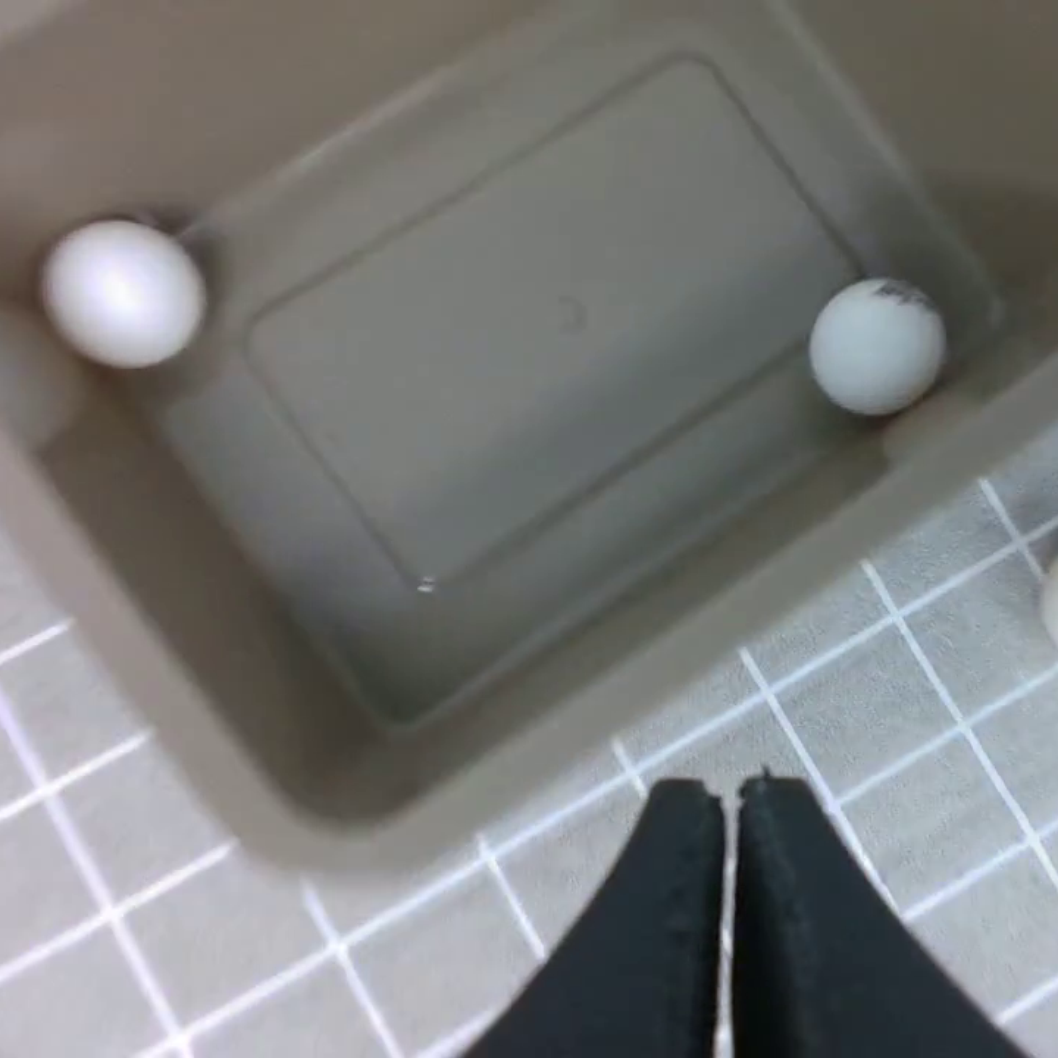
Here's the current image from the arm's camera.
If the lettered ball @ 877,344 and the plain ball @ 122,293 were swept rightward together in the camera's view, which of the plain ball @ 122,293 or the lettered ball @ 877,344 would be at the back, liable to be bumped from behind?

the plain ball

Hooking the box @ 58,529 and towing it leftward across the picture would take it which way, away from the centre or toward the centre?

away from the centre

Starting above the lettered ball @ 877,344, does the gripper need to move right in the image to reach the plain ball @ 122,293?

no

